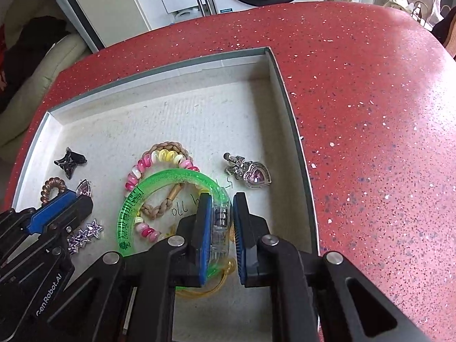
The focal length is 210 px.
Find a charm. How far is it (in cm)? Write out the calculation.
Pixel: (253, 173)
Edge pixels: (228, 166), (271, 180)
Size in the image = sqrt((271 - 228)**2 + (180 - 166)**2) = 45 px
Physical size ~ 3.0 cm
Distance = focal length * physical size / size in the image = 210 * 3.0 / 45 = 14.0 cm
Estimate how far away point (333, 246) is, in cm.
11.1
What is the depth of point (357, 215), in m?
0.12
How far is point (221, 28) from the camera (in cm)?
26.9
